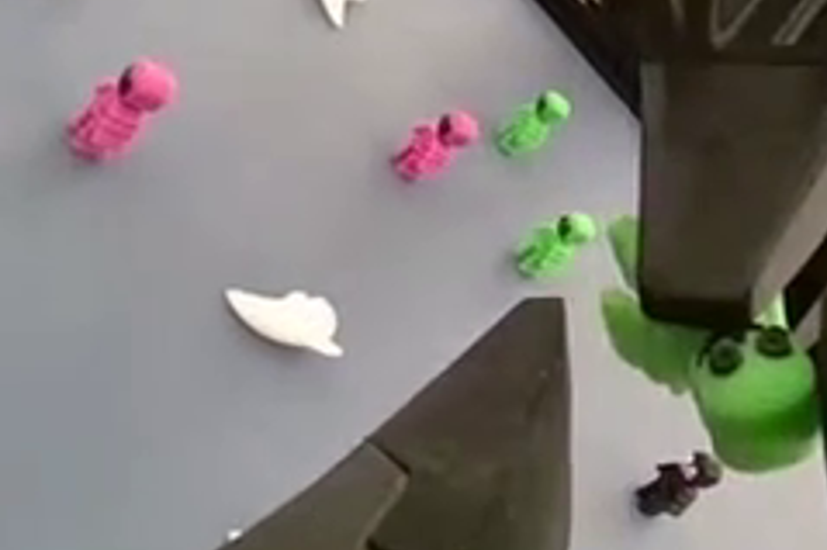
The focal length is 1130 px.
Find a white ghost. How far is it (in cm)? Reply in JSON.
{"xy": [292, 316], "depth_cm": 32.3}
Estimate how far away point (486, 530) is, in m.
0.07
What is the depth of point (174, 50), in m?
0.36
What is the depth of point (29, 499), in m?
0.24
